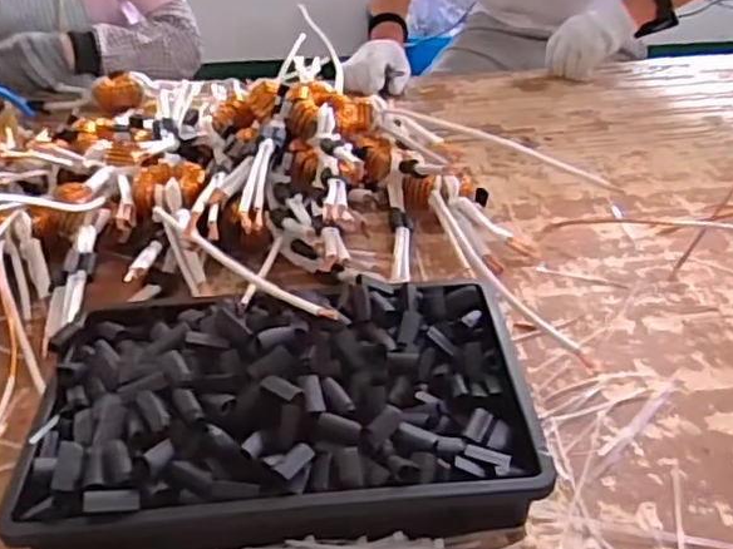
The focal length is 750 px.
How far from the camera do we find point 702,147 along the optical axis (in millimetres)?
1007

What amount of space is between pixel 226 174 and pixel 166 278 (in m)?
0.125

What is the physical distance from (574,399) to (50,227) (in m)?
0.577

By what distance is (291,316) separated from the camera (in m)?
0.597

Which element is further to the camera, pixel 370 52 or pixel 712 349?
pixel 370 52

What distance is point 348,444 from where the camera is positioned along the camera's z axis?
51.7 cm

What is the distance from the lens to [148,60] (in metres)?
1.200

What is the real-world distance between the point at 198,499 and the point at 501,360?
0.253m

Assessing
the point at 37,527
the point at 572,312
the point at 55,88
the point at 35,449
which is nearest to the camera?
the point at 37,527

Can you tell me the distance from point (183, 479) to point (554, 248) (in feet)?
1.583

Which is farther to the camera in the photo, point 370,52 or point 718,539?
point 370,52

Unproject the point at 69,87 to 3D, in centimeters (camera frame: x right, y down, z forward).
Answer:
(-44.3, -28.0, 115.7)

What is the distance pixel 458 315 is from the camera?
656mm

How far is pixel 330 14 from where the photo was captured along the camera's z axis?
111.53 inches

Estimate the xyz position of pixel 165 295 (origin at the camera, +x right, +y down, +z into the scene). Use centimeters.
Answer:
(-20.3, 2.2, 76.9)

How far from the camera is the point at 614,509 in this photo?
542 millimetres

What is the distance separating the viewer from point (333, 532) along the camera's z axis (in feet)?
1.676

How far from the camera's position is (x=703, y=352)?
0.672m

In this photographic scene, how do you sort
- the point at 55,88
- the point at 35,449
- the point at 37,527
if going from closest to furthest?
the point at 37,527, the point at 35,449, the point at 55,88

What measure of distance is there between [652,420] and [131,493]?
1.349 ft

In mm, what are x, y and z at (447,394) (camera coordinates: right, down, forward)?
(64, 95, 586)

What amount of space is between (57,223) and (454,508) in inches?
22.08

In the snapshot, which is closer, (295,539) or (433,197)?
(295,539)
